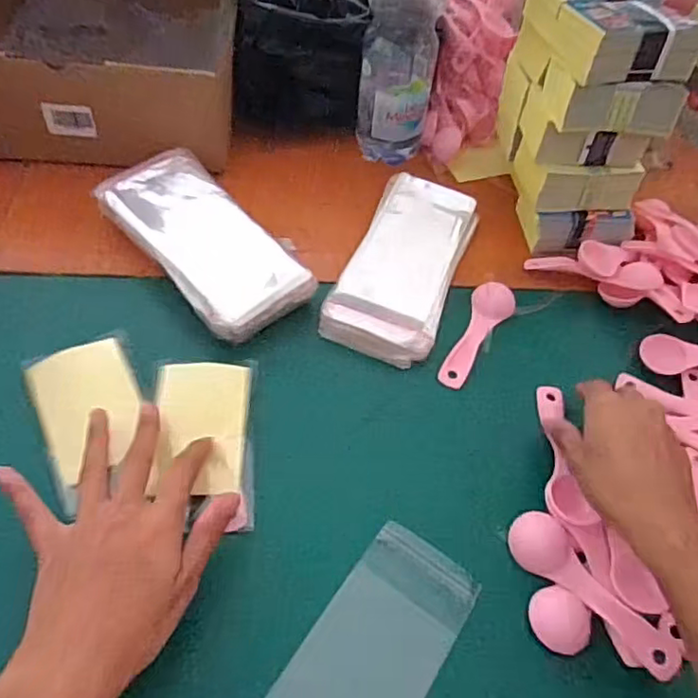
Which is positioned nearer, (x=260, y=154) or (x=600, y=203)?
(x=600, y=203)

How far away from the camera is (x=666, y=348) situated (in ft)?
1.587

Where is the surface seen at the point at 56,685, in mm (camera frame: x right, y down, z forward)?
(-127, 146, 281)

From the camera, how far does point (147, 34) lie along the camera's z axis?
68.2 cm

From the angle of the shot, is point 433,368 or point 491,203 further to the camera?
point 491,203

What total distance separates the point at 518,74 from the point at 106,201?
1.242 feet

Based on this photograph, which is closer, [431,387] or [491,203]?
[431,387]

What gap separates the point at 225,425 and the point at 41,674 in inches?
6.76

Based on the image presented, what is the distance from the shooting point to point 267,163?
59.4 centimetres

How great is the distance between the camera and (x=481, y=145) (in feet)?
2.040

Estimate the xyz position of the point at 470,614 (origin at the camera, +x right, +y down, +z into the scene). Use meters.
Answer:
(0.072, 0.156, 0.370)

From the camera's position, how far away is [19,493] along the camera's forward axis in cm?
35.1

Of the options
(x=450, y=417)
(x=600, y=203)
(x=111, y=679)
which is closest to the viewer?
(x=111, y=679)

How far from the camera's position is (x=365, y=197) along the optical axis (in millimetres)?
576

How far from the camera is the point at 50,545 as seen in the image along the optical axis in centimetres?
33.3

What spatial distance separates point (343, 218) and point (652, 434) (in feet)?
1.057

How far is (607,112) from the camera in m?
0.466

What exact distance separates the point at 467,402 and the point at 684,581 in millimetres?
186

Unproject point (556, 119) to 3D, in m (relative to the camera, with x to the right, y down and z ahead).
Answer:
(0.165, -0.183, 0.471)

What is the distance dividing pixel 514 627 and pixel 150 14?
69.7 centimetres

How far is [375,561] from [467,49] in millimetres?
482

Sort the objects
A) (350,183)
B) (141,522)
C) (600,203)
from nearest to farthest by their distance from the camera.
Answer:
(141,522) < (600,203) < (350,183)

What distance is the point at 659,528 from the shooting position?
321mm
